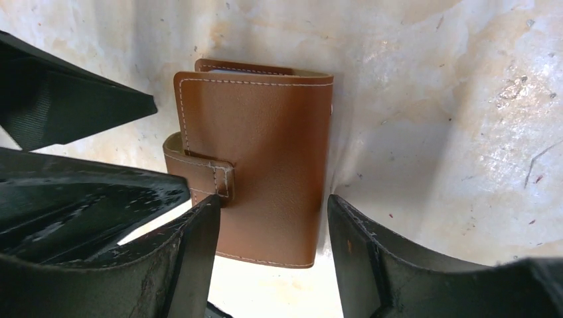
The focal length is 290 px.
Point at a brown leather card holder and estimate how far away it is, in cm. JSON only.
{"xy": [247, 149], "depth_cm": 13.4}
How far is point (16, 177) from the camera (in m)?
0.09
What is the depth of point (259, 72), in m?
0.15
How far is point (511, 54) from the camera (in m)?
0.10
